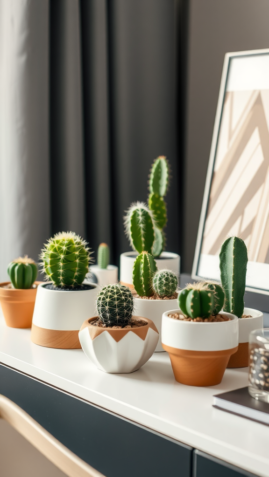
Which measures more along its longest side: the white ceramic pot at (x=118, y=345) or the potted cactus at (x=236, y=296)? Answer: potted cactus
